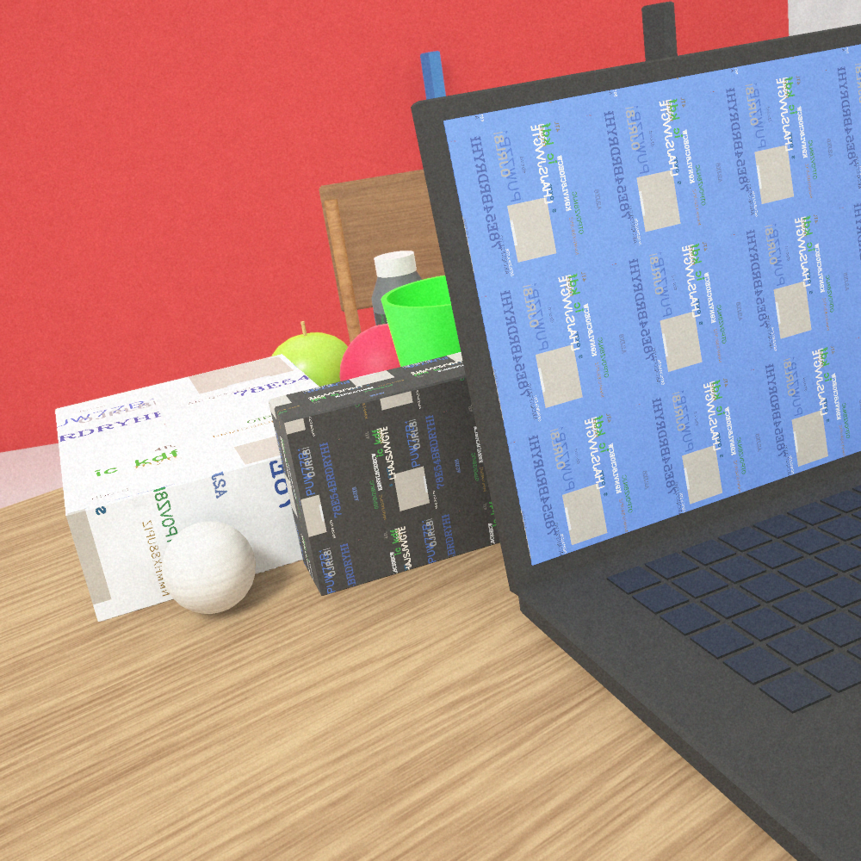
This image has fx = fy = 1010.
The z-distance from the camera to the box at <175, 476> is 488 millimeters.
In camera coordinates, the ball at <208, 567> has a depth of 451 millimeters.
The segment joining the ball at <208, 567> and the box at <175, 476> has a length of 59 millimeters.
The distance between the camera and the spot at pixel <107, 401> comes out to 634 millimeters.
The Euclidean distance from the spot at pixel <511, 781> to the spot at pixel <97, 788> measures 150 millimeters.
